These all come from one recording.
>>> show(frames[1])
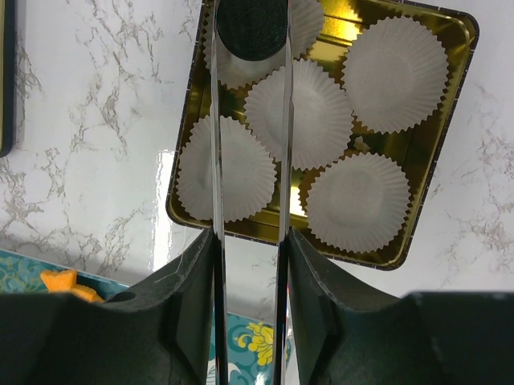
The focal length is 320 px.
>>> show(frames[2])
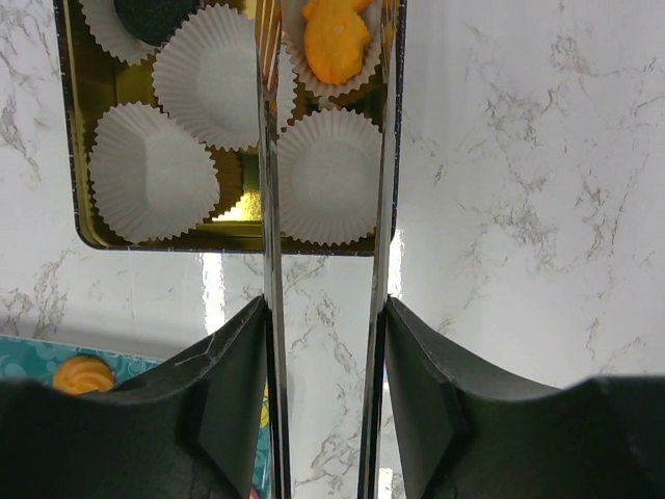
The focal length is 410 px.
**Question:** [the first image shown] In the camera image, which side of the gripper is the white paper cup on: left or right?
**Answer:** right

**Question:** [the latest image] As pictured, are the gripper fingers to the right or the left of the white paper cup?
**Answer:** right

